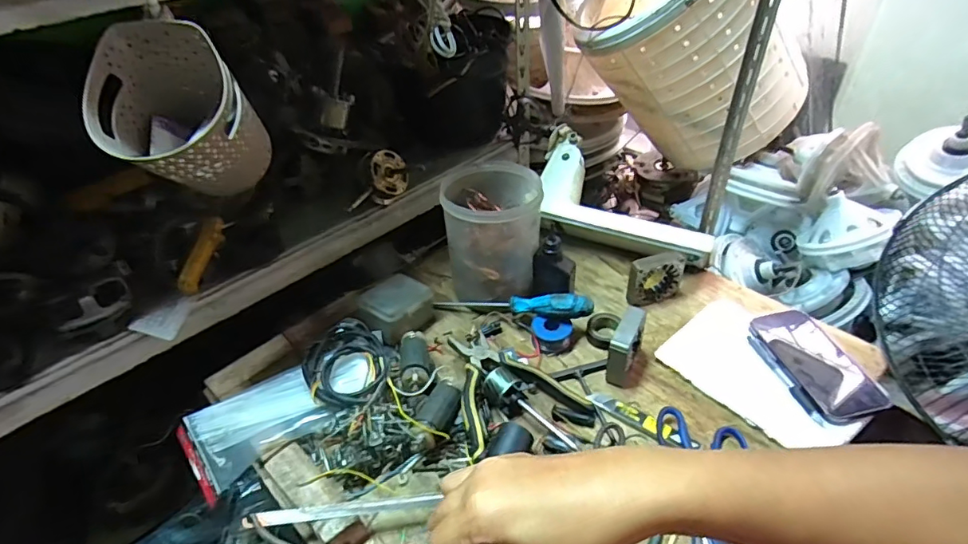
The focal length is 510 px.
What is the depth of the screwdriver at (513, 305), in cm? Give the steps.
Edge pixels: (433, 305), (594, 305)
Physical size across the view ≈ 22.7 cm
Size in the image = 594 - 433 = 161 px
Distance from the camera = focal length · physical size / size in the image = 510 · 22.7 / 161 = 71.9 cm
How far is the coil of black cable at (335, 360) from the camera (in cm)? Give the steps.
Edge pixels: (374, 333), (315, 400)
Physical size across the view ≈ 10.8 cm
Size in the image = √((374 - 315)² + (400 - 333)²) = 89 px
Distance from the camera = focal length · physical size / size in the image = 510 · 10.8 / 89 = 61.9 cm
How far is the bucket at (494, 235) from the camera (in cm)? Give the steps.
Edge pixels: (491, 161), (491, 301)
Physical size across the view ≈ 20.4 cm
Size in the image = 301 - 161 = 140 px
Distance from the camera = focal length · physical size / size in the image = 510 · 20.4 / 140 = 74.3 cm
